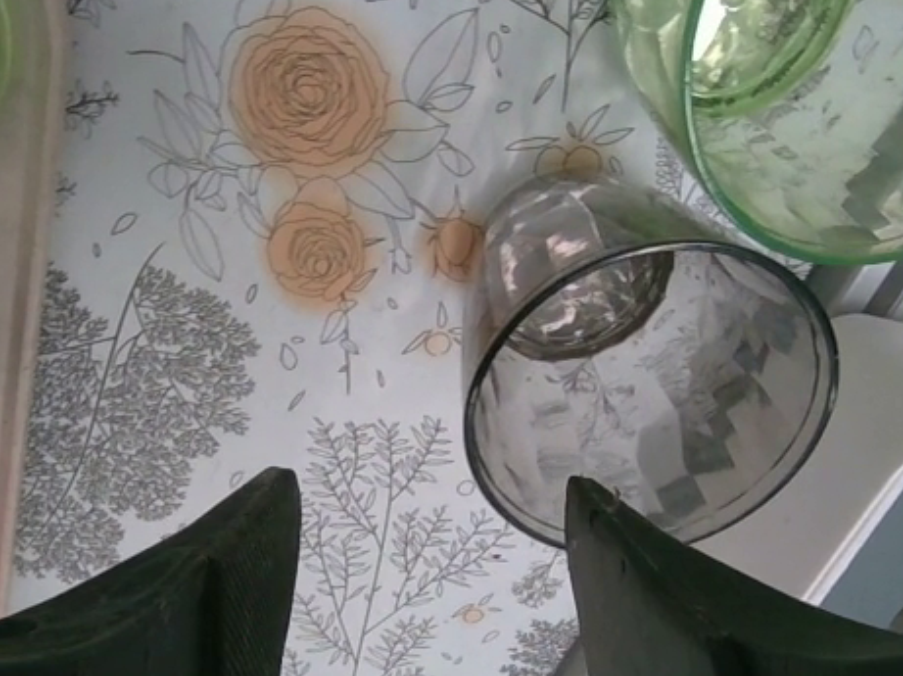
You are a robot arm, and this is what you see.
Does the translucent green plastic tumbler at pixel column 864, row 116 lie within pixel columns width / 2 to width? Yes
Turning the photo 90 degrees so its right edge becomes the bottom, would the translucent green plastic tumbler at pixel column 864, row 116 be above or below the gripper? Below
